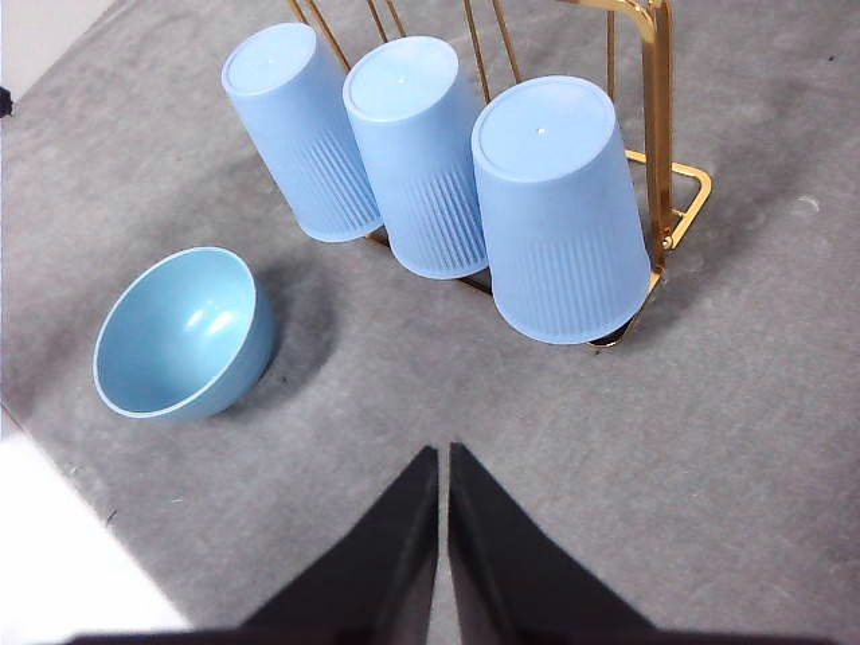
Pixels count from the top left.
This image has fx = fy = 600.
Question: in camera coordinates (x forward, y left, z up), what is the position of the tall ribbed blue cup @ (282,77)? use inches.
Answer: (12.1, 3.1, 4.8)

